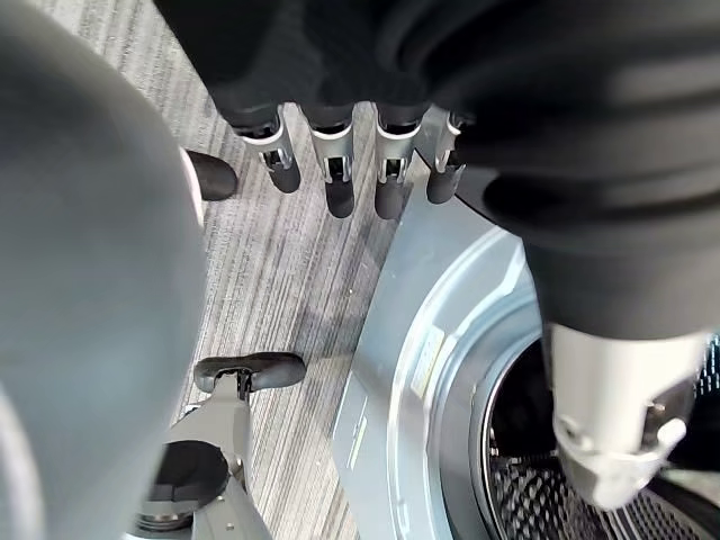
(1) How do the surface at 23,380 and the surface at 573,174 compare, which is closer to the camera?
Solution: The surface at 573,174.
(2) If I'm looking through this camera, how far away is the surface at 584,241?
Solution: Around 2.4 inches.
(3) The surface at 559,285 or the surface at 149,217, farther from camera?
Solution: The surface at 149,217.
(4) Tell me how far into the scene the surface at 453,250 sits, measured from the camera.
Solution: Around 17.9 inches.
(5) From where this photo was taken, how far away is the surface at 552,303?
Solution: Around 2.9 inches.
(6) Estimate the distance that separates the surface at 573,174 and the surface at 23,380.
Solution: Around 5.5 inches.
